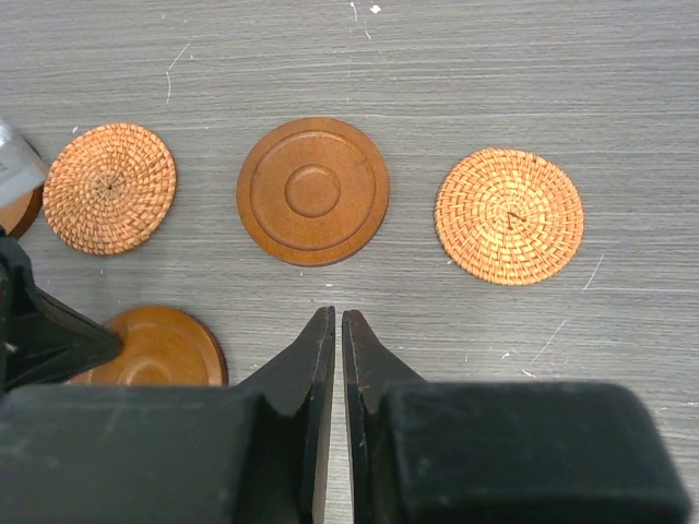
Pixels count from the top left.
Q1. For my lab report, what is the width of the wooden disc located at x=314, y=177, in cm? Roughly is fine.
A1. 11 cm

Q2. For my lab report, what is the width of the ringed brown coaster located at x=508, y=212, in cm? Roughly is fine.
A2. 10 cm

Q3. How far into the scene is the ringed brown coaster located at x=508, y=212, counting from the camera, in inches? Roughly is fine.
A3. 11 in

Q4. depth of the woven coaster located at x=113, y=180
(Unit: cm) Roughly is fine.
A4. 33 cm

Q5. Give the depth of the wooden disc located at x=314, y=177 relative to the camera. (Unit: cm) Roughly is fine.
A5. 31 cm

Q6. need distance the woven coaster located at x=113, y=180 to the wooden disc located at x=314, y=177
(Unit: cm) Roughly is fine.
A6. 16 cm

